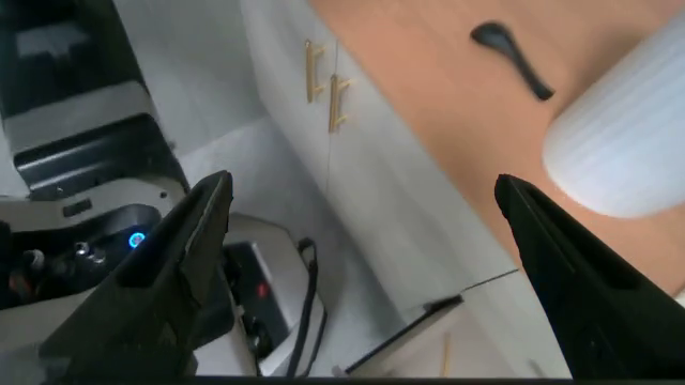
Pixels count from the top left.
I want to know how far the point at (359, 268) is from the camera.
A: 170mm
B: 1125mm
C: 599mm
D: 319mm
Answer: B
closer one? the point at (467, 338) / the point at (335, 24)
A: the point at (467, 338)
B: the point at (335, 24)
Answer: B
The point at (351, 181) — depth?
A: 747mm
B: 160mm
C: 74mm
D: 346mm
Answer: A
